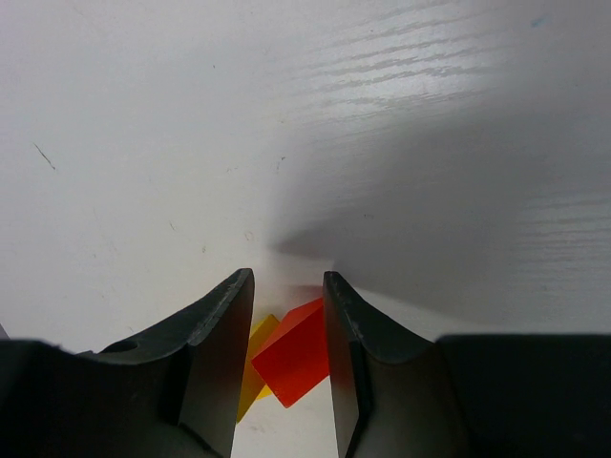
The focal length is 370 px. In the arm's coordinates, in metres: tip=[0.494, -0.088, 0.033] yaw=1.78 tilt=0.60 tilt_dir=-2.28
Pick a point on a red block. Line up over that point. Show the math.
Red block: at (291, 362)
Going straight down, the gripper lands at: (298, 265)
Offset right in the image ≈ 0.010 m
Offset up in the image ≈ -0.024 m
Image right, in the arm's axes = (cos(yaw), sin(yaw)) = (cos(1.78), sin(1.78)) = (-0.208, 0.978)
Image up, in the arm's axes = (-sin(yaw), cos(yaw)) = (-0.978, -0.208)
Move = offset right × image right + offset up × image up = 0.010 × (-0.208, 0.978) + (-0.024) × (-0.978, -0.208) = (0.021, 0.015) m
Goal = tip + move = (0.494, -0.088) + (0.021, 0.015) = (0.515, -0.073) m
Length of the move = √(0.021² + 0.015²) = 0.026 m
Lined up already (within 0.02 m)? 0.026 ≥ 0.02, so no
